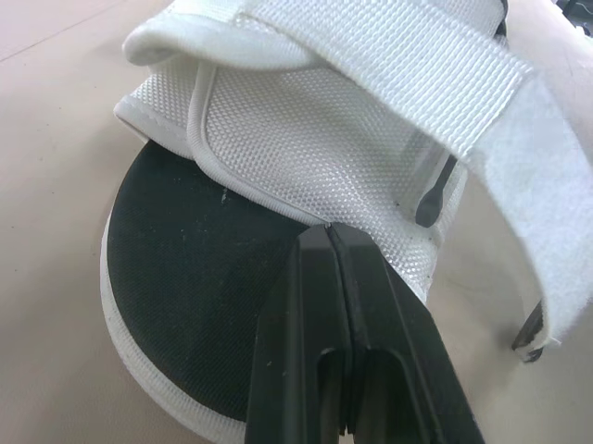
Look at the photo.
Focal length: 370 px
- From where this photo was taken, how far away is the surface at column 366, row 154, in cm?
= 10
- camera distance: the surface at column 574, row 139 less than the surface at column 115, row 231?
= Yes
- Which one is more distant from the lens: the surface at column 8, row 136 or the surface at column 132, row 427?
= surface at column 8, row 136
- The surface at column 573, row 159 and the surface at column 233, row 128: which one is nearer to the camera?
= surface at column 573, row 159
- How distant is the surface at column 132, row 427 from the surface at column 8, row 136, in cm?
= 11
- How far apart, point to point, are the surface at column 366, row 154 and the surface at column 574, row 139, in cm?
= 5
